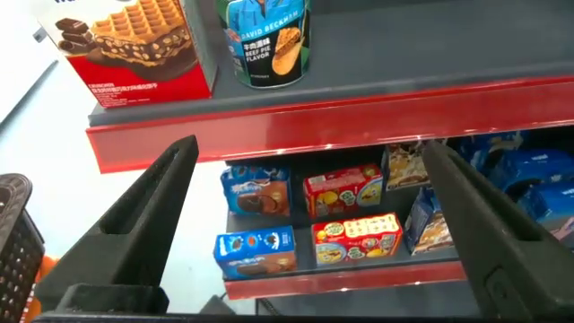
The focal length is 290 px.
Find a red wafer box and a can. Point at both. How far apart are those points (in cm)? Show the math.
Red wafer box: at (132, 44), depth ≈ 20.7 cm
Can: at (265, 25), depth ≈ 20.9 cm
Difference in the image plane ≈ 9.6 cm
Depth difference = 20.9 - 20.7 = 0.2 cm
Total distance = √(difference in the image plane² + depth difference²) = √(9.6² + 0.2²) = 9.6 cm
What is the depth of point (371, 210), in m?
0.61
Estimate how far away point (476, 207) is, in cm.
9.0
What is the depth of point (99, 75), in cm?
22.5
